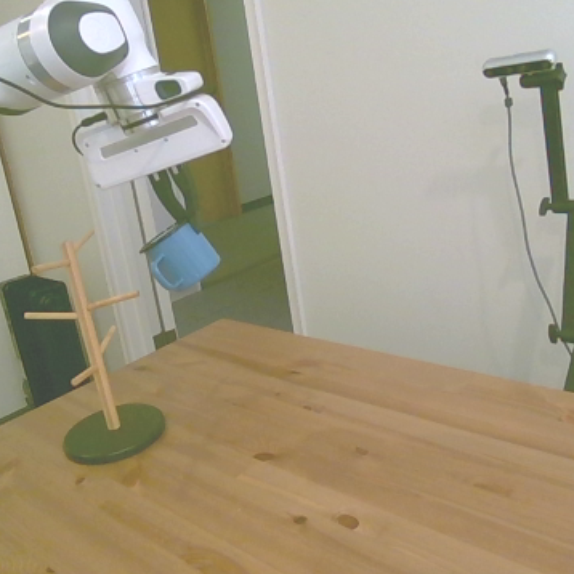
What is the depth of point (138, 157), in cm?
82.6
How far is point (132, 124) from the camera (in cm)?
81.1
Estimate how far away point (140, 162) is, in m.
0.83
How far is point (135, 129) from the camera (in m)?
0.80
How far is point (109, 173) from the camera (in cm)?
83.8
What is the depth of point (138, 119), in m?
0.79
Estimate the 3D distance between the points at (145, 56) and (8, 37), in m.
0.15
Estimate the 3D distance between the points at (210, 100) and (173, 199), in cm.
14.4
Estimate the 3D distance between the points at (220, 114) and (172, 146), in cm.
7.6
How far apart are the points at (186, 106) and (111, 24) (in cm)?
12.6
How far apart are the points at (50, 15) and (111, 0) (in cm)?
10.1
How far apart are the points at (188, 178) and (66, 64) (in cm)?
21.9
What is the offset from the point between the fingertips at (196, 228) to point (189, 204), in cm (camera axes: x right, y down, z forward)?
-0.4, -3.1, -2.4
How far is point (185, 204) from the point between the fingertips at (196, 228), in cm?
4.1
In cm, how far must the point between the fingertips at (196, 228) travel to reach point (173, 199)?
5.2
